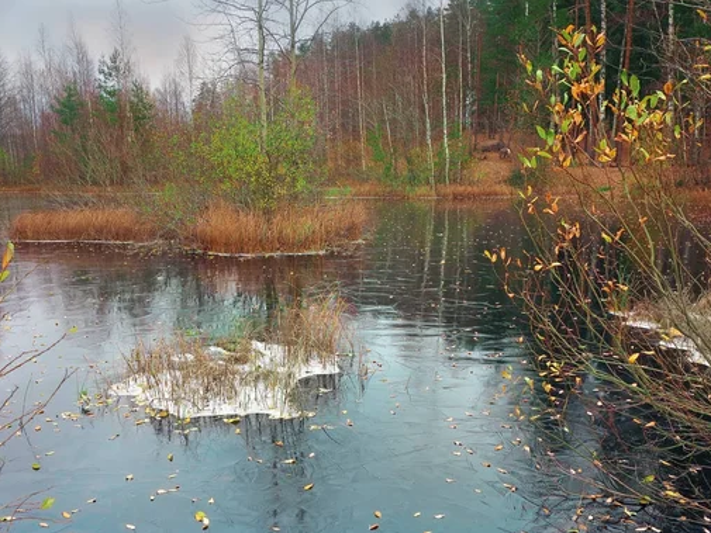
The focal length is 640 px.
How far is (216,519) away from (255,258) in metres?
12.3

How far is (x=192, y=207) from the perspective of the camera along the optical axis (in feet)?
59.9

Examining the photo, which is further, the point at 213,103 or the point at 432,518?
the point at 213,103

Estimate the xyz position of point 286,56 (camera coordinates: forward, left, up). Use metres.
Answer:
(19.17, 2.06, 6.25)

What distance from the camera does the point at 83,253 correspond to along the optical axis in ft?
60.6

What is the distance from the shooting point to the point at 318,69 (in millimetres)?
50733

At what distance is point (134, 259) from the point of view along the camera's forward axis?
17388 mm

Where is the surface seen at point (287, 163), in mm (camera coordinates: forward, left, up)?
(17400, 1830, 2783)

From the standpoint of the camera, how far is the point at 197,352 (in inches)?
295

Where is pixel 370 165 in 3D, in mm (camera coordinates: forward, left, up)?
(42134, -1016, 6644)

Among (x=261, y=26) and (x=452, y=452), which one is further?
(x=261, y=26)

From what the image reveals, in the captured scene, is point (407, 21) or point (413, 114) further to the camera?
point (407, 21)

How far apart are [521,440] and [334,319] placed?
3296 mm

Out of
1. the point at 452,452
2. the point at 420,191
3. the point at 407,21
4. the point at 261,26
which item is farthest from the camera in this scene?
the point at 407,21

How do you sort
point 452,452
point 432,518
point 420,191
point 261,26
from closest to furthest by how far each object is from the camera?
point 432,518 < point 452,452 < point 261,26 < point 420,191

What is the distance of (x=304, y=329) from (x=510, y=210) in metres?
22.3

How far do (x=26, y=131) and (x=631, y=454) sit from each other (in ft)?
237

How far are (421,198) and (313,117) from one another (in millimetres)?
18964

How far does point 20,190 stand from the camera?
162 feet

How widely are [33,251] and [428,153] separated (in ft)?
74.5

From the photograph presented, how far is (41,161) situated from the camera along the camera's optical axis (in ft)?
161

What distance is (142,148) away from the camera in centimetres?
2101

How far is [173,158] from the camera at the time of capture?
1816 centimetres
